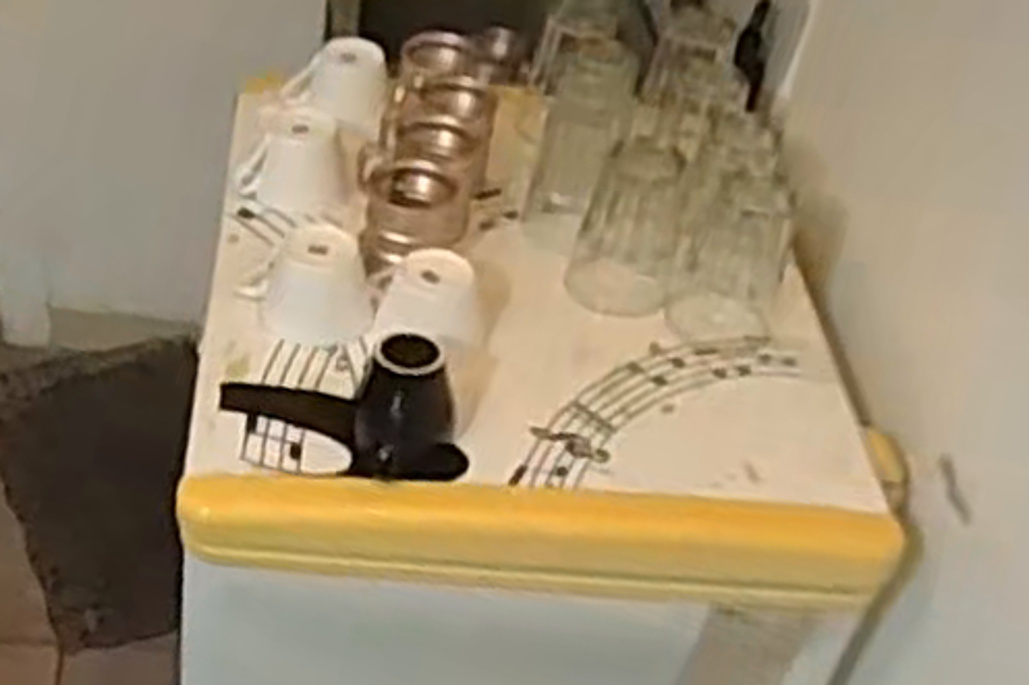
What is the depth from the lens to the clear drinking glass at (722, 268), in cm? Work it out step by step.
Edges: (751, 173), (712, 343)
Physical span parallel to the image plane: about 14.2 cm
Apparent span = sqrt((751 - 712)^2 + (343 - 173)^2) = 174 px
Focal length: about 1410 px
Distance = focal length * physical span / apparent span = 1410 * 14.2 / 174 = 115.1 cm
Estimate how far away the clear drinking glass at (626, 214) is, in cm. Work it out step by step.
Edges: (651, 135), (612, 316)
Physical span parallel to the image plane: about 15.5 cm
Apparent span = sqrt((651 - 612)^2 + (316 - 135)^2) = 185 px
Distance = focal length * physical span / apparent span = 1410 * 15.5 / 185 = 118.1 cm
